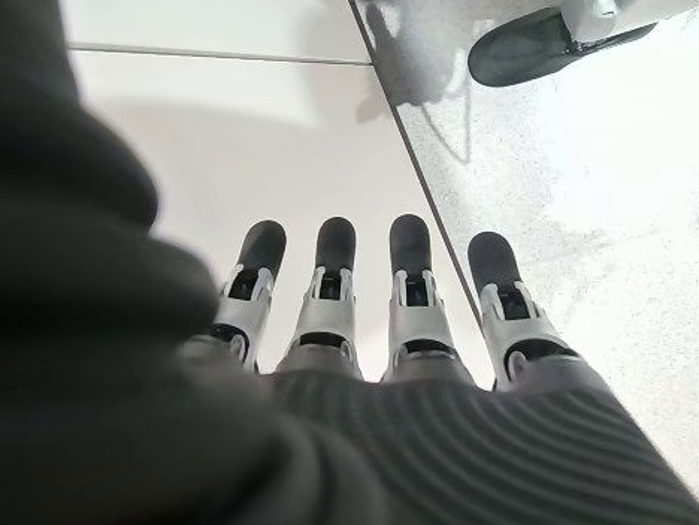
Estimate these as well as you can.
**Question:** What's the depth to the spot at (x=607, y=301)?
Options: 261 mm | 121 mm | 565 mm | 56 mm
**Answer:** 565 mm

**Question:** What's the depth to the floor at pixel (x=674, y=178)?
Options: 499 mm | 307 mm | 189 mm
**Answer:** 499 mm

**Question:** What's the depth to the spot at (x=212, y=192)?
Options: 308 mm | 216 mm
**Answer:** 216 mm

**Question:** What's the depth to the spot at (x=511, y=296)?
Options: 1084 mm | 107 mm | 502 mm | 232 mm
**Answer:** 107 mm

